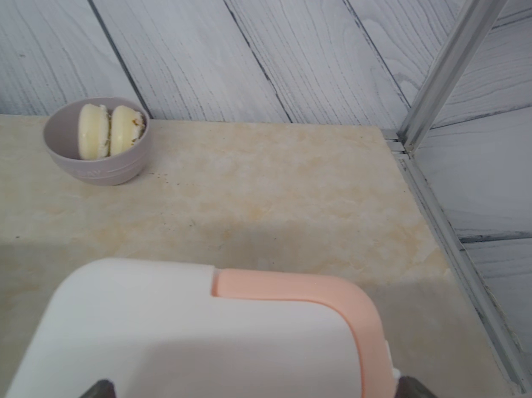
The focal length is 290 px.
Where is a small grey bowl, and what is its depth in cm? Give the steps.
Location: (114, 169)
Endpoints: (44, 141), (151, 141)
Size in pixels = 151 − 44 = 107 px
Actual size ≈ 11.3 cm
Depth = focal length × actual size / size in pixels = 290 × 11.3 / 107 = 30.6 cm
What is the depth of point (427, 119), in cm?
45.0
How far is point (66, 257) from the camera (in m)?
0.293
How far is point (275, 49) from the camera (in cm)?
41.1
